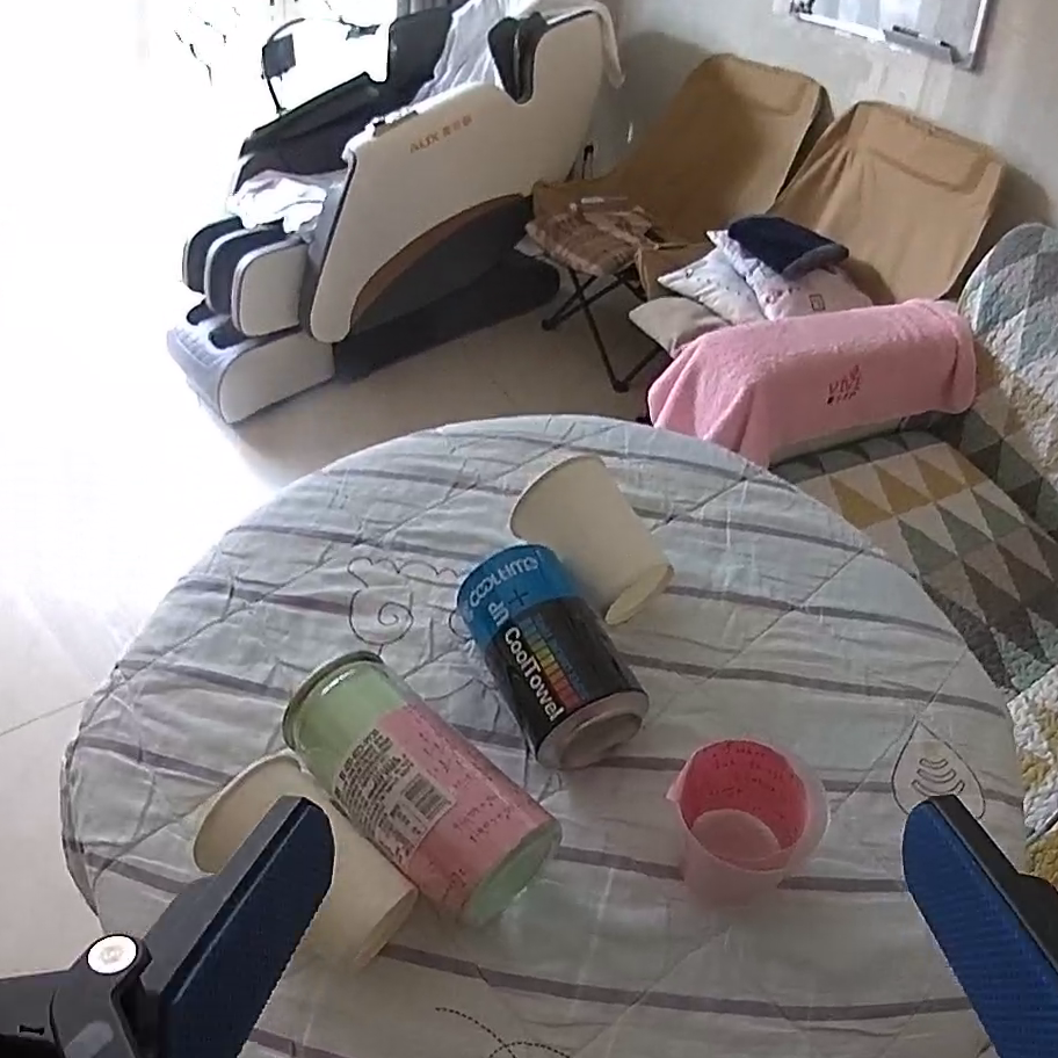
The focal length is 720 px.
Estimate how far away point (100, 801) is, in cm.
32.4
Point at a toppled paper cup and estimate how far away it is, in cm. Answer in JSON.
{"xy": [362, 897], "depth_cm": 27.3}
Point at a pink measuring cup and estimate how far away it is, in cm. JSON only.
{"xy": [744, 817], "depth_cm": 36.7}
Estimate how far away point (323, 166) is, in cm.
173.3
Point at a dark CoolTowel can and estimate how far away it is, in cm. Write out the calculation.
Pixel: (553, 660)
Opposite edges: (488, 558), (606, 753)
Span in pixels = sqrt((606 - 488)^2 + (753 - 558)^2) = 228 px
Physical span: about 12.3 cm
Distance = focal length * physical span / span in pixels = 720 * 12.3 / 228 = 38.8 cm
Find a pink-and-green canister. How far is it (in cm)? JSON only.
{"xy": [420, 788], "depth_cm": 29.5}
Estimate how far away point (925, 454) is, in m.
1.213
